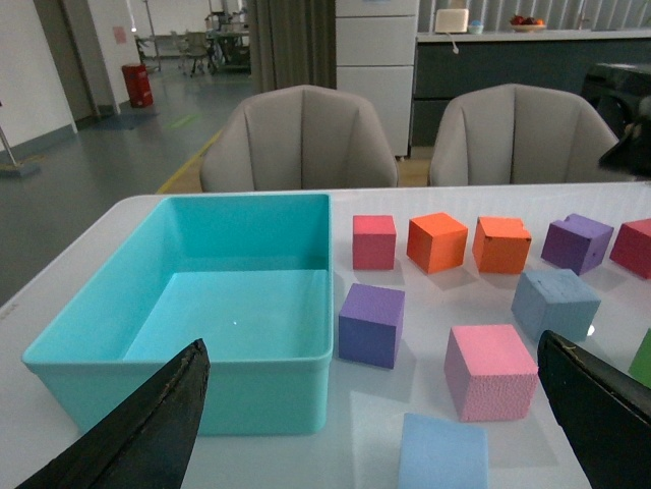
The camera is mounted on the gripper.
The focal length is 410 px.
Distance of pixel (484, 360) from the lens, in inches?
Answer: about 13.5 inches
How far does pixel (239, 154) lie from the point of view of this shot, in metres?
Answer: about 0.988 metres
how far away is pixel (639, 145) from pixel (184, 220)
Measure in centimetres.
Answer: about 52.9 centimetres
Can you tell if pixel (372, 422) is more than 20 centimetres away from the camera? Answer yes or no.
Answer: yes
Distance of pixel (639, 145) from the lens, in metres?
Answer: about 0.355 metres
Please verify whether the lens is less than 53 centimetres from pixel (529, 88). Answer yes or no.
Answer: no
